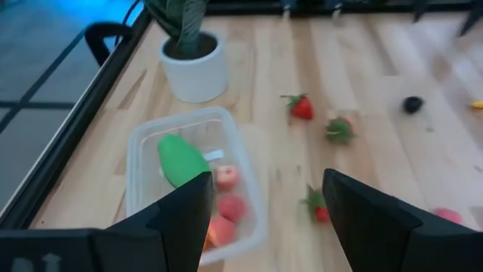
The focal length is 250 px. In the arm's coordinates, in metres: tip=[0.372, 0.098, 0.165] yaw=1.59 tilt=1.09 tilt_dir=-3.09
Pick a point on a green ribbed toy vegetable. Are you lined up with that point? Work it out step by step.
Green ribbed toy vegetable: at (183, 162)
Spot straight below the gripper: below the picture
Gap right in the picture ≈ -0.081 m
Gap up in the picture ≈ 0.097 m
Picture right, in the arm's axes = (cos(yaw), sin(yaw)) = (cos(1.59), sin(1.59)) = (-0.019, 1.000)
Picture up, in the arm's axes = (-sin(yaw), cos(yaw)) = (-1.000, -0.019)
Move = gap right × picture right + gap up × picture up = -0.081 × (-0.019, 1.000) + 0.097 × (-1.000, -0.019) = (-0.095, -0.083) m
Goal = tip + move = (0.372, 0.098) + (-0.095, -0.083) = (0.277, 0.015) m
Length of the move = √((-0.095)² + (-0.083)²) = 0.126 m
Lined up (within 0.02 m)? 0.126 ≥ 0.02, so no
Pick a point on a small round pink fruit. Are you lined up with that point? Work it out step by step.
Small round pink fruit: at (227, 171)
Spot straight below the gripper: below the picture
Gap right in the picture ≈ -0.036 m
Gap up in the picture ≈ 0.098 m
Picture right, in the arm's axes = (cos(yaw), sin(yaw)) = (cos(1.59), sin(1.59)) = (-0.019, 1.000)
Picture up, in the arm's axes = (-sin(yaw), cos(yaw)) = (-1.000, -0.019)
Move = gap right × picture right + gap up × picture up = -0.036 × (-0.019, 1.000) + 0.098 × (-1.000, -0.019) = (-0.097, -0.038) m
Goal = tip + move = (0.372, 0.098) + (-0.097, -0.038) = (0.275, 0.060) m
Length of the move = √((-0.097)² + (-0.038)²) = 0.104 m
Lined up (within 0.02 m)? 0.104 ≥ 0.02, so no
